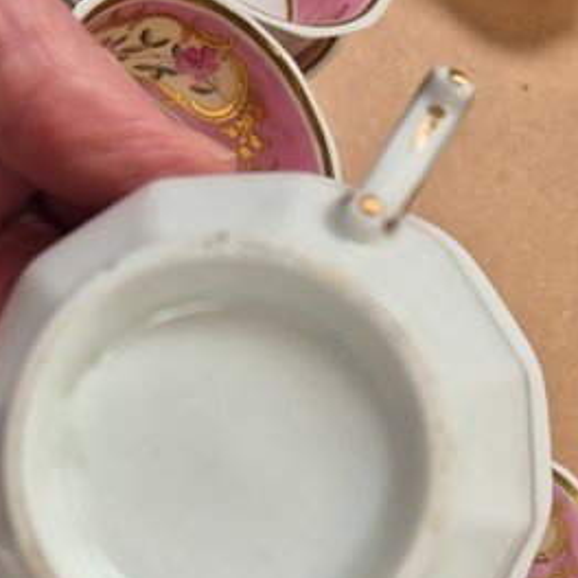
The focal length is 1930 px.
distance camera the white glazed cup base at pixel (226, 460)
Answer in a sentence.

Along the camera's viewing axis, the white glazed cup base at pixel (226, 460) is 11.5 inches out.

